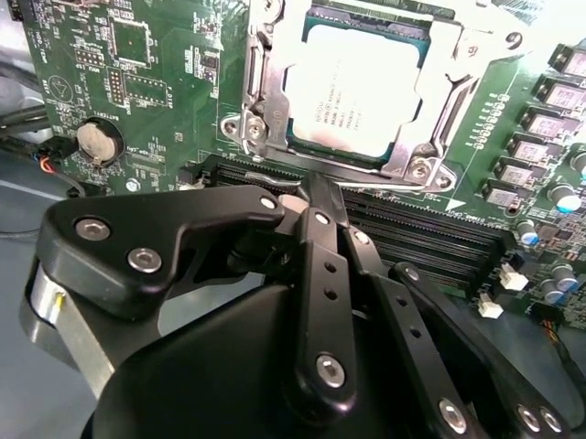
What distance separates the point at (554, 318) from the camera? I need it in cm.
17.9
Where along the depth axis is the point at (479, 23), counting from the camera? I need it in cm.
11.6
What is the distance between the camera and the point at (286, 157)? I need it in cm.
16.0
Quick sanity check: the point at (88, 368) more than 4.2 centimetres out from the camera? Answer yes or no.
Yes
